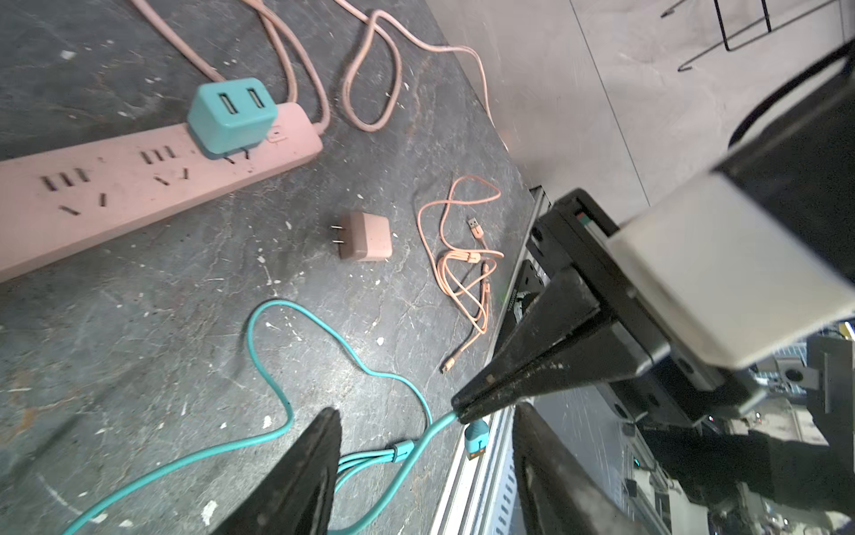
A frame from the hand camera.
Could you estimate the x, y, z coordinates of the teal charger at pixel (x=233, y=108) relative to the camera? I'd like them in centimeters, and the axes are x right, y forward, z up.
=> [-11.6, 17.9, 8.2]
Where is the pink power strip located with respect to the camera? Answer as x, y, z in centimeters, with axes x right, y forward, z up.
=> [-18.2, 15.8, 3.0]
